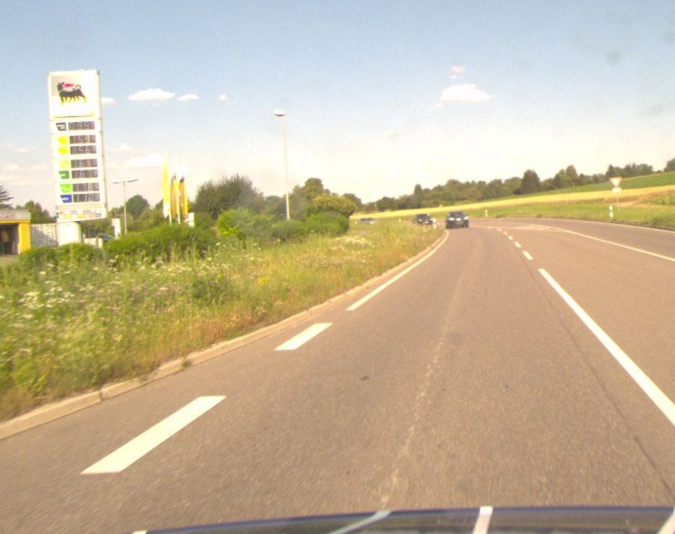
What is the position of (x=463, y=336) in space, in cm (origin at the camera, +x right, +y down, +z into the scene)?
(171, 92, 752)

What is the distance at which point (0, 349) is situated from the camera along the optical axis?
6.08 meters

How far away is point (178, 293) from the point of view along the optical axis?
10.0m

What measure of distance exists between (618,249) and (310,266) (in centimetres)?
1021

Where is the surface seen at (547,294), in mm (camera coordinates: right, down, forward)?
(3869, 524, 10047)

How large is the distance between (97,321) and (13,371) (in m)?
2.32

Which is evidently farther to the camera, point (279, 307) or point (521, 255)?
point (521, 255)

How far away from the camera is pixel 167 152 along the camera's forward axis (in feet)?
203

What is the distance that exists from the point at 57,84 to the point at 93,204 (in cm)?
405

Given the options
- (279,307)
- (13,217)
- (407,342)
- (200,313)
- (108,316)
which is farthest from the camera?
(13,217)

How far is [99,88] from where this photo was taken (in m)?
21.5

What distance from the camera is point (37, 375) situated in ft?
19.3

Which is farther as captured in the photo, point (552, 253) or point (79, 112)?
point (79, 112)

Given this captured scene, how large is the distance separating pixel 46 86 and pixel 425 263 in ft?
45.2

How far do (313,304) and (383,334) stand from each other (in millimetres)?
2166

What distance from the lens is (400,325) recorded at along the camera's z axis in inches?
343

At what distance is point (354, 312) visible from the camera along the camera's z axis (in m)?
10.3

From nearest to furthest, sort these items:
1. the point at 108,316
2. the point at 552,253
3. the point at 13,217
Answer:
the point at 108,316 < the point at 552,253 < the point at 13,217

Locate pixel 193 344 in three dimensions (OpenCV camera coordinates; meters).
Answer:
(-1.50, 0.86, 7.41)

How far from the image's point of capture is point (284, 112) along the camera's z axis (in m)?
35.3

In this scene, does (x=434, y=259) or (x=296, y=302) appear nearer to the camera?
(x=296, y=302)

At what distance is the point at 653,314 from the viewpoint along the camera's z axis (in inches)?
299

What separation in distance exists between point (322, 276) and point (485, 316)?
5.75 m
